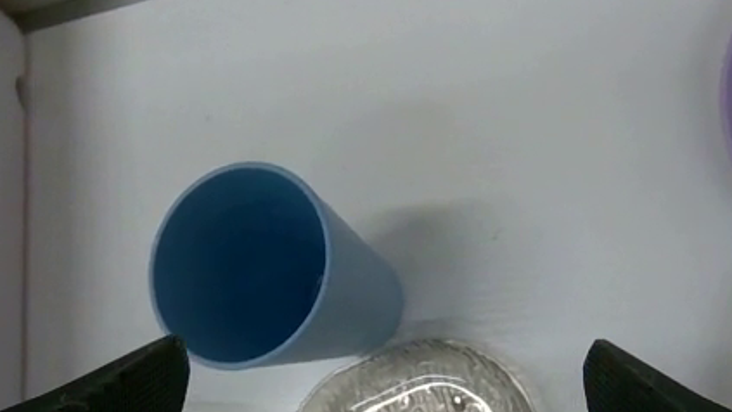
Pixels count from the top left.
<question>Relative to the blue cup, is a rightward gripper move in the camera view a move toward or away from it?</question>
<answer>Away from.</answer>
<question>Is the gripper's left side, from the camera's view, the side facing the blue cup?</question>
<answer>Yes.</answer>
